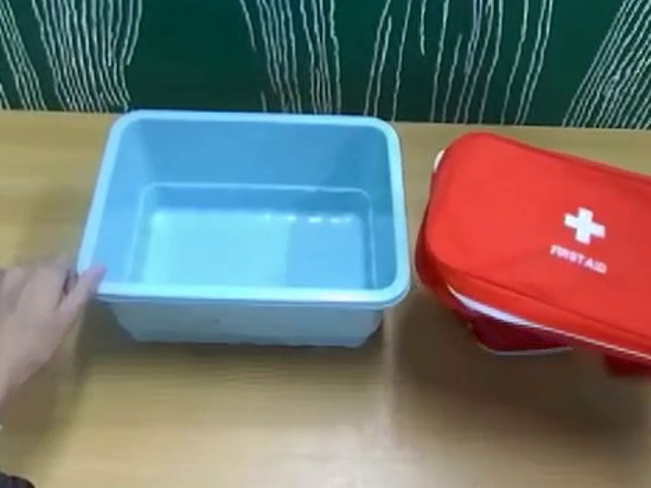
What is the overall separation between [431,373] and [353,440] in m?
0.107

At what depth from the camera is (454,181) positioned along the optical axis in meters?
0.607

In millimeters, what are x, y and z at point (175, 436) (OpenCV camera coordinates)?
(-140, 177, 705)

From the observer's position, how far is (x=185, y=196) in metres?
0.830

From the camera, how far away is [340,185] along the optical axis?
0.811 metres

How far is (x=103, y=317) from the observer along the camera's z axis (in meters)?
0.768

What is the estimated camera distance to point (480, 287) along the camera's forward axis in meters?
0.582

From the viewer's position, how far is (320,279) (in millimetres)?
807

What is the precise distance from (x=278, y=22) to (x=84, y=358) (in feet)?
1.357

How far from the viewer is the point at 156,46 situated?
83.8 centimetres

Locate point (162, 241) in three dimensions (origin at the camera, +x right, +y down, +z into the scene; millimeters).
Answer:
(-182, -3, 817)

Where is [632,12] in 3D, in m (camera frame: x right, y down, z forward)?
(0.342, -0.257, 0.802)

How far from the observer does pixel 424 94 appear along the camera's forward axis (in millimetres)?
908

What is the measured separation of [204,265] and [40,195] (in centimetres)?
21.4

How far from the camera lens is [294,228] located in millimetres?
848
